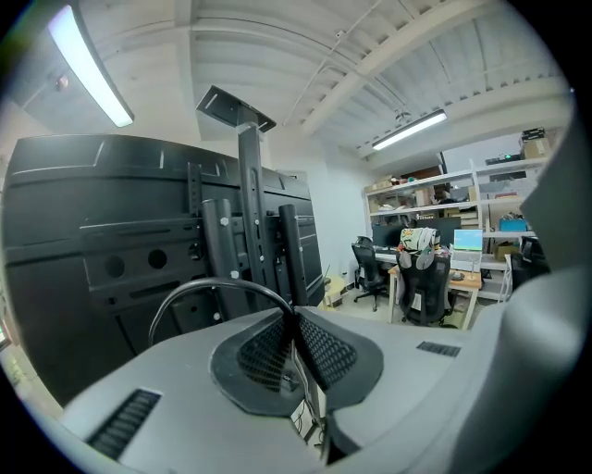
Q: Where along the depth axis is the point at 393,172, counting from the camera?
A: About 330cm.
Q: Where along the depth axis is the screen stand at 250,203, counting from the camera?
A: About 33cm.
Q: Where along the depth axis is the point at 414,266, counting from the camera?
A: About 92cm.
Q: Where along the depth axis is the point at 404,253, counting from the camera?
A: About 100cm.
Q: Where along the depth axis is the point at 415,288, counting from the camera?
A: About 101cm.
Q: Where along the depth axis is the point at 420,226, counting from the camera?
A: About 161cm.
